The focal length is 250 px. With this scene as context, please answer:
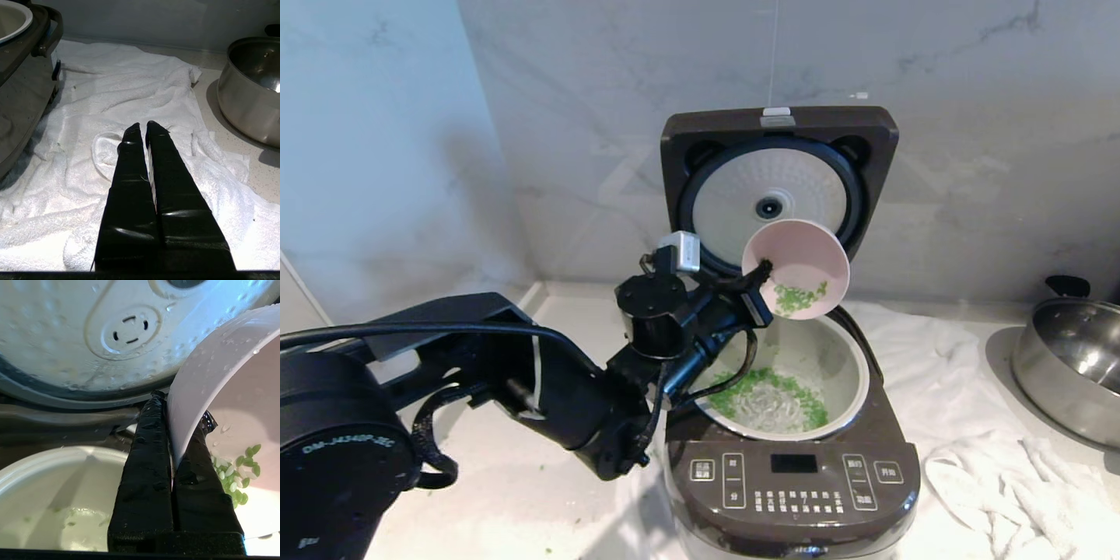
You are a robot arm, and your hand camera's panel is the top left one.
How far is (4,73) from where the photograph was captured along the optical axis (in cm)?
26.8

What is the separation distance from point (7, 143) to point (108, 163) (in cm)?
14.0

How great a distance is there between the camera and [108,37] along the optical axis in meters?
0.656

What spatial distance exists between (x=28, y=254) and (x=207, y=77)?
508mm

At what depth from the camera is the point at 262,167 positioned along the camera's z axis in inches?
16.78

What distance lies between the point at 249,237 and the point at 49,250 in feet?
0.794

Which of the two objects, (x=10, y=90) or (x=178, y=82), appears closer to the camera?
(x=10, y=90)

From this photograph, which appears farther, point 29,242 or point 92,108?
point 92,108

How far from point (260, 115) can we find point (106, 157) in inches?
10.40

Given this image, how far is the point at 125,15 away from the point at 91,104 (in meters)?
0.283

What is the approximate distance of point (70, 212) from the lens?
30.5cm

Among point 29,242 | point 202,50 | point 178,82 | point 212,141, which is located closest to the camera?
point 29,242

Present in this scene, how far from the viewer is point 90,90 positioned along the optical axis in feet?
1.653

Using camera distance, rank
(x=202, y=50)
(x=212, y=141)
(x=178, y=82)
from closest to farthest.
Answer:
(x=212, y=141)
(x=178, y=82)
(x=202, y=50)

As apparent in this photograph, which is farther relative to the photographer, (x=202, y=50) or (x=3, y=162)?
(x=202, y=50)

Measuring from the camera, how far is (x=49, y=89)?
1.347 feet

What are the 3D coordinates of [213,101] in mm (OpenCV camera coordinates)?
(157, -81, 535)

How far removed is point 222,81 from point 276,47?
16.1 centimetres

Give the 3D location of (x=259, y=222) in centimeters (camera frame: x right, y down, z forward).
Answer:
(15.7, 10.9, 33.1)

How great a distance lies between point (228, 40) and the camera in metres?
0.623

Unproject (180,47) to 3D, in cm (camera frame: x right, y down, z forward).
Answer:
(10.4, -23.9, 64.8)

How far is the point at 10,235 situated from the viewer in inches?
10.91

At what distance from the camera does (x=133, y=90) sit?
509 mm
